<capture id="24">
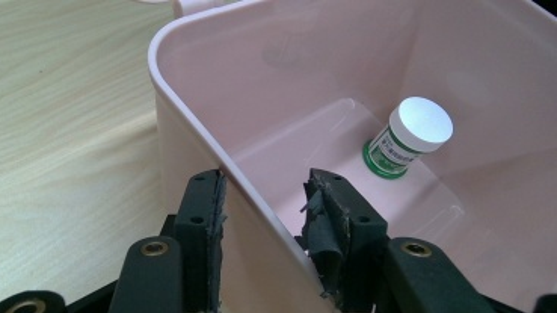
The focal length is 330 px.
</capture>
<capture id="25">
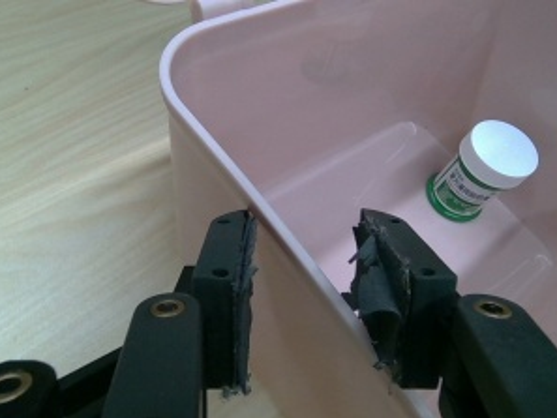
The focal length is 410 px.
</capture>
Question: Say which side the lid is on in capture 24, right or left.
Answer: Right

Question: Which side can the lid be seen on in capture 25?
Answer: Right

